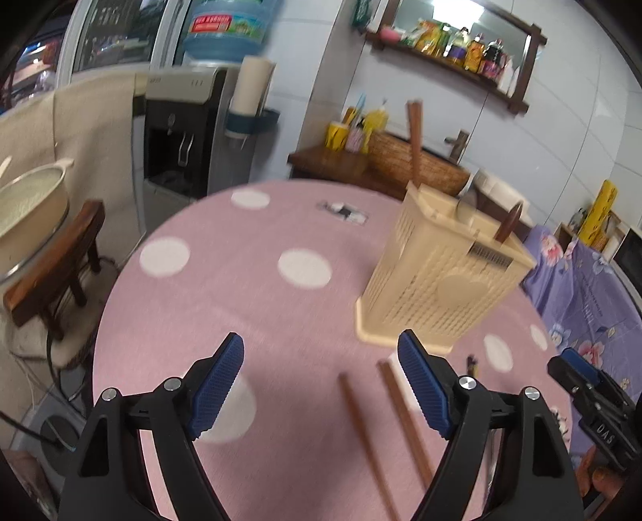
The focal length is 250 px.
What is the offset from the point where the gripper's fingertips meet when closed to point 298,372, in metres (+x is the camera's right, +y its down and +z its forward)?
(-0.020, 0.058, 0.076)

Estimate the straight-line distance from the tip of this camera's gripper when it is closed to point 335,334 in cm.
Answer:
12.5

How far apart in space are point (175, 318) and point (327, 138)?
0.931m

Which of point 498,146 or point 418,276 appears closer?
point 418,276

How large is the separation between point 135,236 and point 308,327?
91.6cm

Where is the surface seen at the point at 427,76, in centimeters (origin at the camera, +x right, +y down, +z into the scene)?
(46.1, -83.5, 74.9)

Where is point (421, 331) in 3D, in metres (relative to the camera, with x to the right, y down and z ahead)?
(0.107, 0.067, 0.242)

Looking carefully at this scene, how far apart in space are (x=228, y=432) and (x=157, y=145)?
0.846 metres

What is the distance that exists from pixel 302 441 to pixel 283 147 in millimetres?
835

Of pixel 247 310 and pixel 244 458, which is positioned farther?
pixel 247 310

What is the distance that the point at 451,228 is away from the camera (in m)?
0.159

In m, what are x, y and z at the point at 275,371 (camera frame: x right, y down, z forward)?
(-0.041, 0.090, 0.200)

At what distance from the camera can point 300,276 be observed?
0.990ft

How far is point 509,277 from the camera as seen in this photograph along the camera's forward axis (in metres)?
0.181

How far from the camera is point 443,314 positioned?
0.724 ft

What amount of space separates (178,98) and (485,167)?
4.000 ft

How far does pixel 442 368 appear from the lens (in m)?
0.079

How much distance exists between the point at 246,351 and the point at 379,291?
134mm

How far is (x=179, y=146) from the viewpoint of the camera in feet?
1.961

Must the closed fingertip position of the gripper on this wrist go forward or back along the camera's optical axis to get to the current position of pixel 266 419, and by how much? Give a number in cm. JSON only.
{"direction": "forward", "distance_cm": 3.5}

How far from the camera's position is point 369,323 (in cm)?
24.3

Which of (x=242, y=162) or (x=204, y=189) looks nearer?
(x=204, y=189)

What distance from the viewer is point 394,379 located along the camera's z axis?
0.714ft

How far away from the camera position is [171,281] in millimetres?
236

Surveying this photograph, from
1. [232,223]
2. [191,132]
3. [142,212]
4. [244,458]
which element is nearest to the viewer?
[244,458]

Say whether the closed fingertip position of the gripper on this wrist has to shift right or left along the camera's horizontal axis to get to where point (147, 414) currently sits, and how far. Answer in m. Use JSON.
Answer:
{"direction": "left", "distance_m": 0.056}

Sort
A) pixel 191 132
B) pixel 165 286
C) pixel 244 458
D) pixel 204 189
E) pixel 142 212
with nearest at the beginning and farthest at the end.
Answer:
pixel 244 458, pixel 165 286, pixel 191 132, pixel 204 189, pixel 142 212
